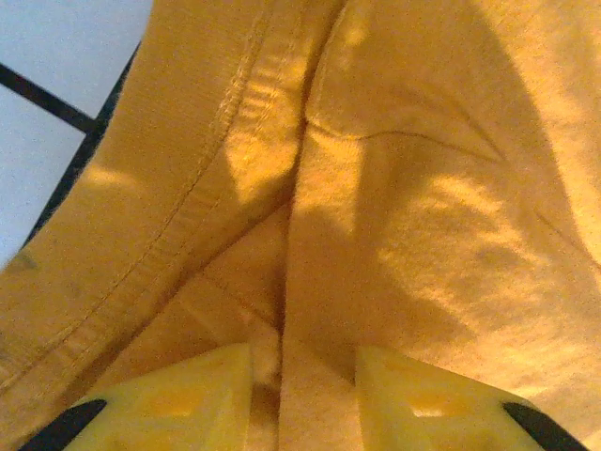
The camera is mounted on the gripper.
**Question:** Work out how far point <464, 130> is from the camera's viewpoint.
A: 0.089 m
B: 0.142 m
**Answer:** A

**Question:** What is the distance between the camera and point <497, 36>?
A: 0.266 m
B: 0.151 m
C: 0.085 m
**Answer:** C

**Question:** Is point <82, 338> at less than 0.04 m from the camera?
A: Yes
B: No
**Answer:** B

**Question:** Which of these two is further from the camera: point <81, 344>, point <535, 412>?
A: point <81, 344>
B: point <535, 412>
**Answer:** A

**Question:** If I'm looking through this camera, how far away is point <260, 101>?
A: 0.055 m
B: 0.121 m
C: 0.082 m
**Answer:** C

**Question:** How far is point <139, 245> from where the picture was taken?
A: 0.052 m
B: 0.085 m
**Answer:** B

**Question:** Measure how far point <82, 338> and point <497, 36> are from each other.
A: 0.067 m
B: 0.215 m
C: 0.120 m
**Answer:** C

